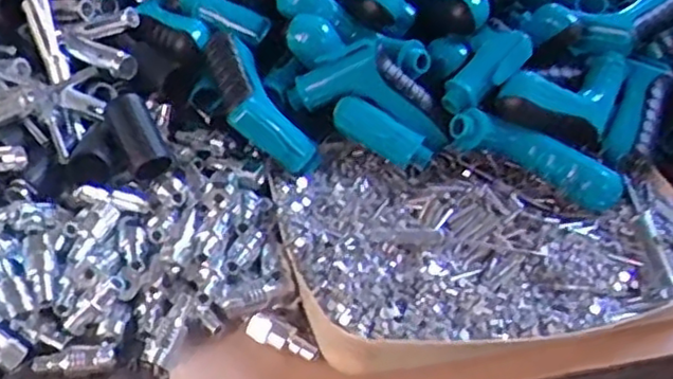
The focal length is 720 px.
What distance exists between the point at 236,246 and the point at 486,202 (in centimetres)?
20.0

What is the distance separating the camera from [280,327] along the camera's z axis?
517 millimetres

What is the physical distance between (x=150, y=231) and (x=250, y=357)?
118 millimetres

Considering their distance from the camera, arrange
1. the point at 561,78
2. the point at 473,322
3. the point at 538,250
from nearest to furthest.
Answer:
the point at 473,322, the point at 538,250, the point at 561,78

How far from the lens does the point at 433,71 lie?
64.9 centimetres

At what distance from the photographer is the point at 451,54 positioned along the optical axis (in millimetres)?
674

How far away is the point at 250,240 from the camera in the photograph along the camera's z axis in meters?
0.544

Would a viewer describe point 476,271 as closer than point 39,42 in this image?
Yes

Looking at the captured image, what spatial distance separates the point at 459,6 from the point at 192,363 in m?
0.398

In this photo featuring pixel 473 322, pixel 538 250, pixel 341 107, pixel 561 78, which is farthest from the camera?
pixel 561 78

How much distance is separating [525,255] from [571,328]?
2.48 inches

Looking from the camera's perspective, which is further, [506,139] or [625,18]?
[625,18]

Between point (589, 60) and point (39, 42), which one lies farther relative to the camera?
point (589, 60)

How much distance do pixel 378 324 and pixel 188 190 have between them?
192mm

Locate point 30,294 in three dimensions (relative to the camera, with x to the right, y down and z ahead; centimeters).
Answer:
(-21.2, 7.3, 49.7)

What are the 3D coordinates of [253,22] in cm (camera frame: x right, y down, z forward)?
(-7.5, -15.1, 64.9)

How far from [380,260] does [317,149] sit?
0.139m

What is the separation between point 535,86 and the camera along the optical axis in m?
0.621

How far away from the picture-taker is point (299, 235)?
56.0cm

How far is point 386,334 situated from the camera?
481 mm

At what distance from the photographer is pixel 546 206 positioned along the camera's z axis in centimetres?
61.5

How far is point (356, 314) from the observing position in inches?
18.96

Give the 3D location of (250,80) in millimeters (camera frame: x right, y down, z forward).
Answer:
(-72, -91, 600)
